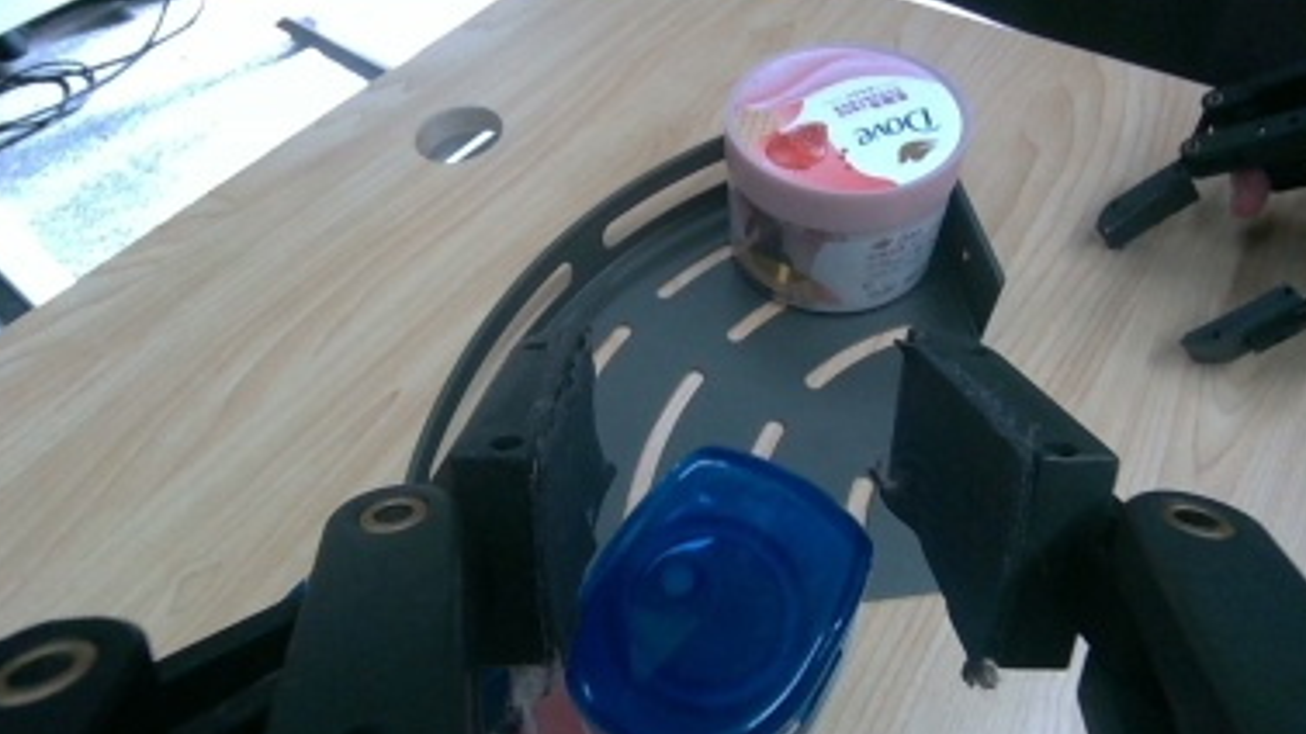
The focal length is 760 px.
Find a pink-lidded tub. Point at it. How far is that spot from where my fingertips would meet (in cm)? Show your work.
Where the fingertips would meet: pixel (743, 414), depth ≈ 11.4 cm
Pink-lidded tub: pixel (843, 115), depth ≈ 29.5 cm
Forward = object depth − fingertip depth = 29.5 − 11.4 = 18.1 cm
Right of the fingertips ≈ 5.5 cm
Down from the fingertips ≈ -10.5 cm
Total distance = √(forward² + right² + down²) = √(18.1² + 5.5² + (-10.5)²) = 21.6 cm
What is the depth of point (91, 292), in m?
0.368
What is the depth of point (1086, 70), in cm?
42.2
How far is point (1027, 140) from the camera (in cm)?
39.0
